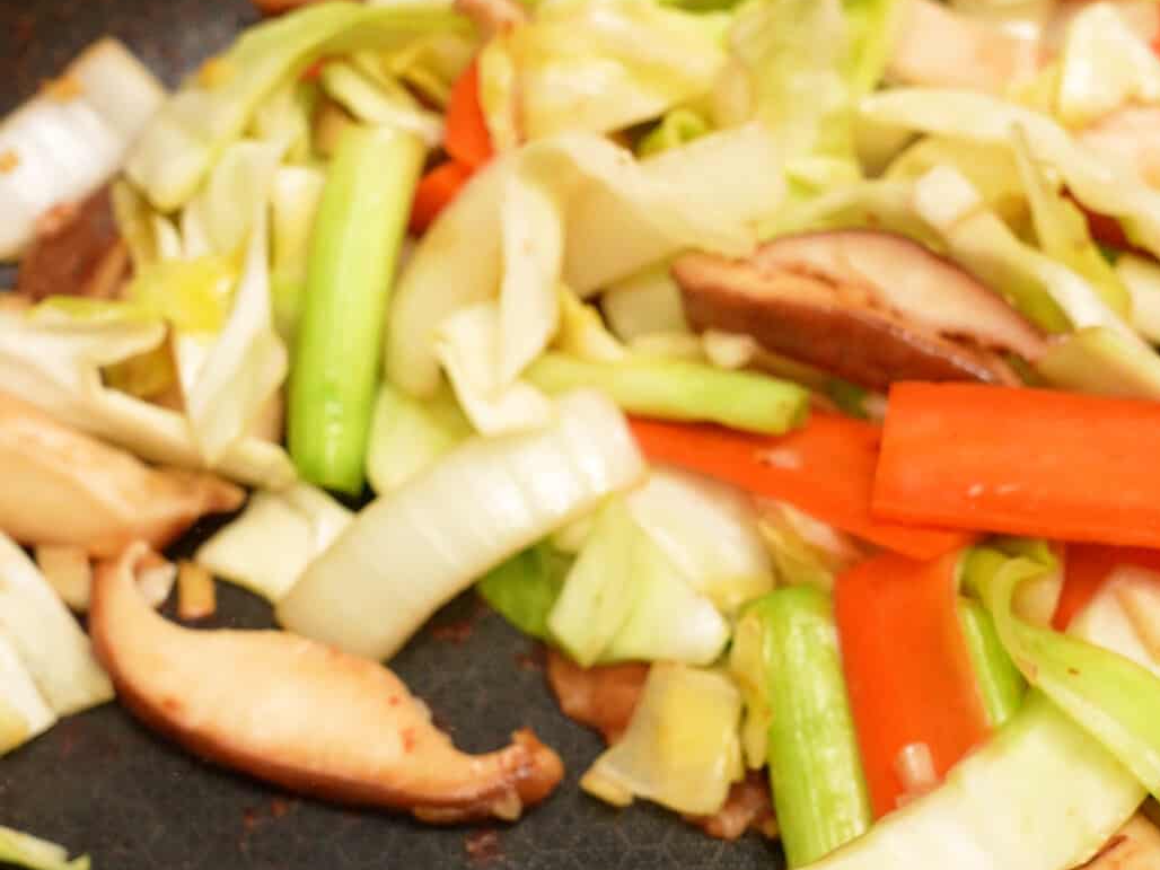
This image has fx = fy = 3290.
Taking depth into account, what's the distance between the brown mushroom cap seen at (301, 715) and the carrot slice seen at (1098, 469)?
[A] 6.3 centimetres [B] 3.6 centimetres [C] 11.1 centimetres
C
From this photo, how wide is the brown mushroom cap seen at (301, 715)?
1.9 centimetres
How long is it, the brown mushroom cap seen at (301, 715)?
[A] 6.4 centimetres [B] 3.2 centimetres
A
